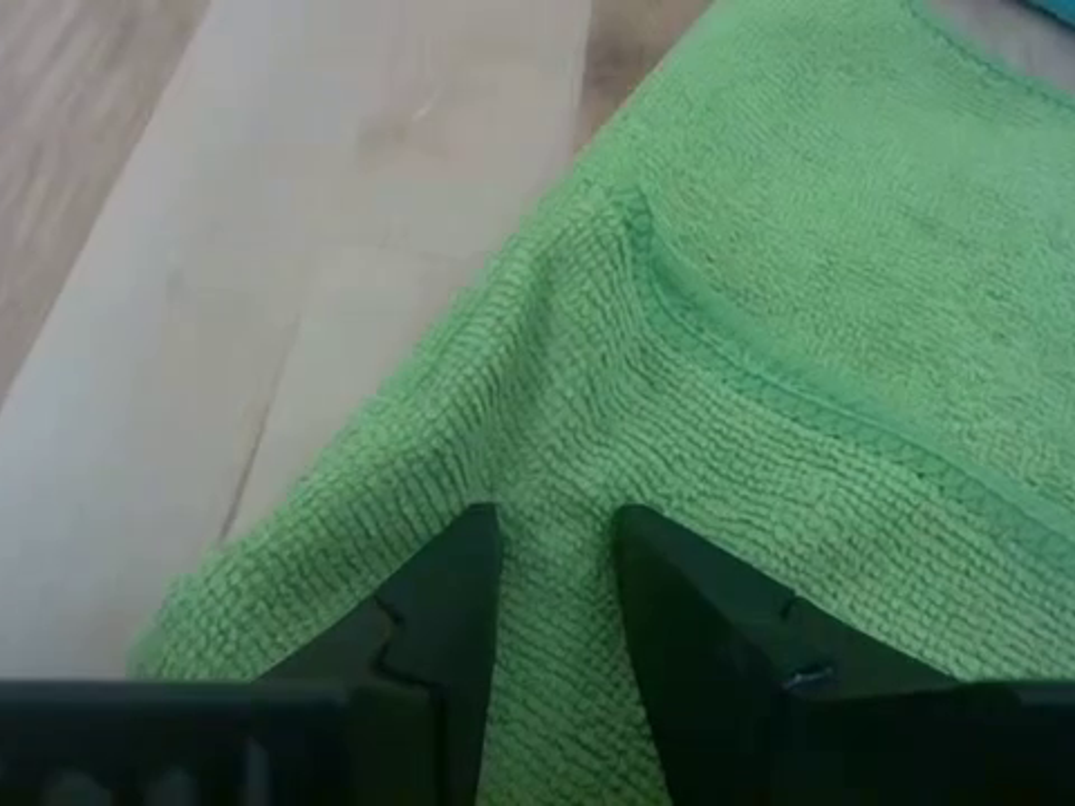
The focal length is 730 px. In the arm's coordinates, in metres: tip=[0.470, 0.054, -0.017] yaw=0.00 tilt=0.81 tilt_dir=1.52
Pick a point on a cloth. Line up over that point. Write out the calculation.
Cloth: at (825, 334)
Where the gripper would land: (557, 531)
Offset right in the picture ≈ 0.046 m
Offset up in the picture ≈ 0.034 m
Picture right, in the arm's axes = (cos(yaw), sin(yaw)) = (cos(0.00), sin(0.00)) = (1.000, 0.000)
Picture up, in the arm's axes = (-sin(yaw), cos(yaw)) = (0.000, 1.000)
Move = offset right × picture right + offset up × picture up = 0.046 × (1.000, 0.000) + 0.034 × (0.000, 1.000) = (0.046, 0.034) m
Goal = tip + move = (0.470, 0.054) + (0.046, 0.034) = (0.516, 0.088) m
Distance to move = √(0.046² + 0.034²) = 0.057 m
Lined up before the move (within 0.02 m)? 0.057 ≥ 0.02, so no
